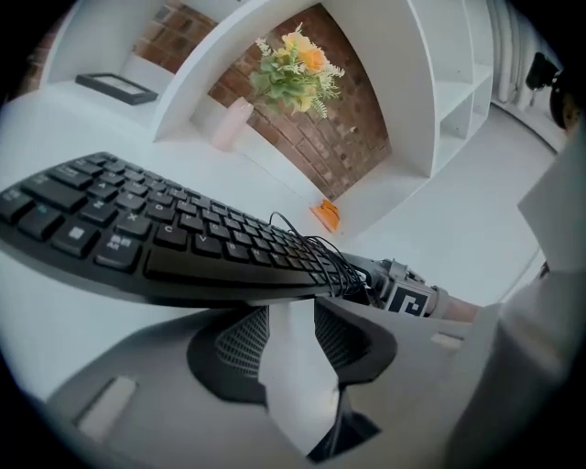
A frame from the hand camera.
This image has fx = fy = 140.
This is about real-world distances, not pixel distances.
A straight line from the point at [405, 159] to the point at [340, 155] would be 12.7 inches long.
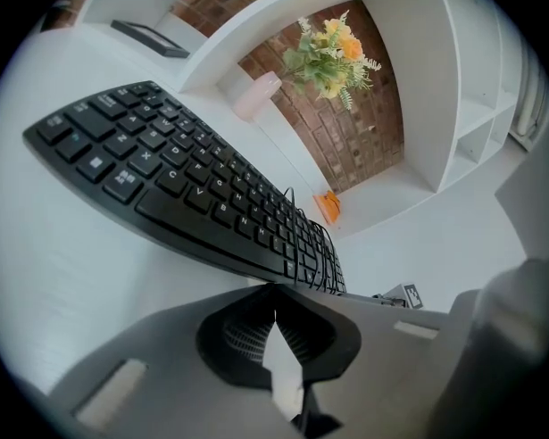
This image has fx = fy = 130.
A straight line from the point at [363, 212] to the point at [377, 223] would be 3.2 inches long.
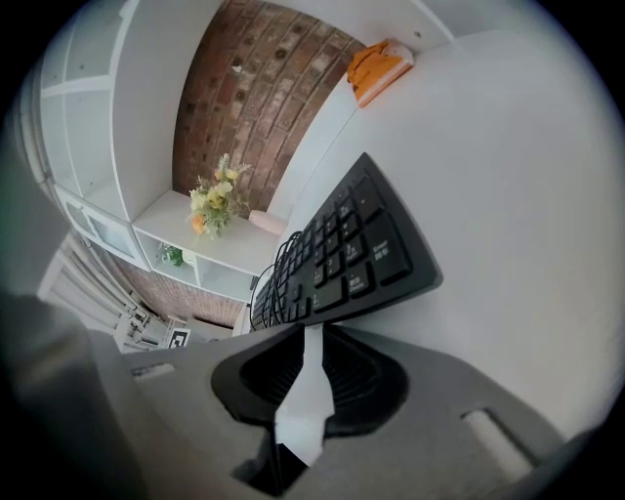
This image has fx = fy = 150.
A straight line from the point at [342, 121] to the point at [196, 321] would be 107.6 inches long.
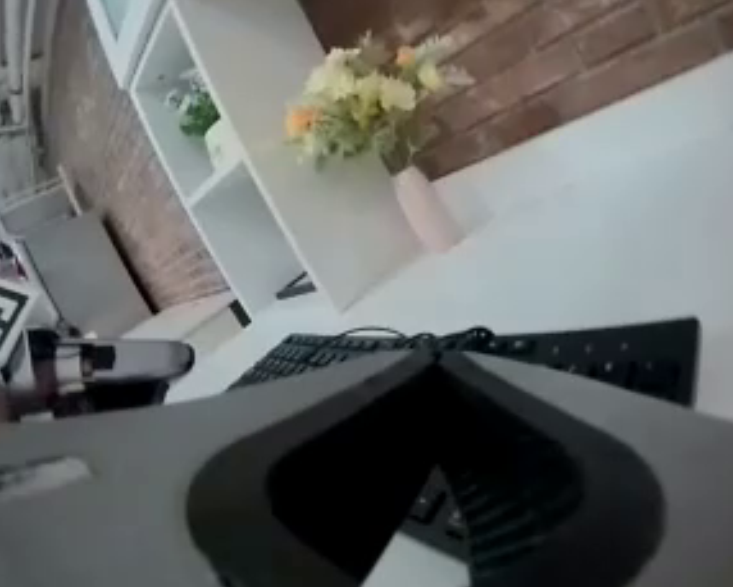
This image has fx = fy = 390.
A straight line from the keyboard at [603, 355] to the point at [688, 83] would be 14.5 inches long.
